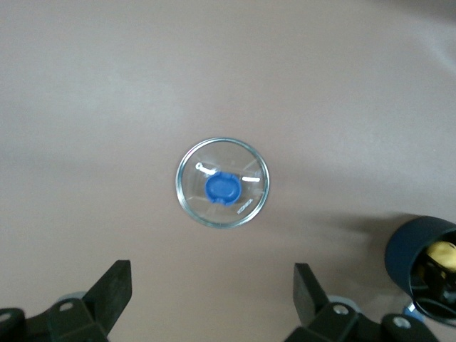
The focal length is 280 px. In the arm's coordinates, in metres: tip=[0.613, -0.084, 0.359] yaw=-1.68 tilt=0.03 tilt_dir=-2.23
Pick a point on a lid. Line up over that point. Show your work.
Lid: at (222, 177)
Spot straight below the gripper: (219, 192)
Offset right in the image ~ 0.005 m
Offset up in the image ~ 0.025 m
Image right, in the arm's axes = (cos(yaw), sin(yaw)) = (cos(-1.68), sin(-1.68)) = (-0.109, -0.994)
Image up, in the arm's axes = (-sin(yaw), cos(yaw)) = (0.994, -0.109)
Move = offset right * image right + offset up * image up = 0.005 * (-0.109, -0.994) + 0.025 * (0.994, -0.109) = (0.024, -0.008) m
New position = tip + move = (0.613, -0.084) + (0.024, -0.008) = (0.637, -0.092) m
Length of the move = sqrt(0.024**2 + (-0.008)**2) = 0.025 m
Lined up to begin with (within 0.02 m)? 0.025 >= 0.02, so no
